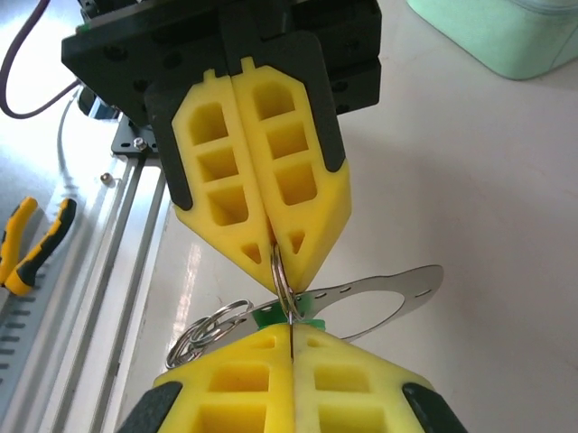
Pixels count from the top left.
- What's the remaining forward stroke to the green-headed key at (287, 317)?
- About 0.3 in
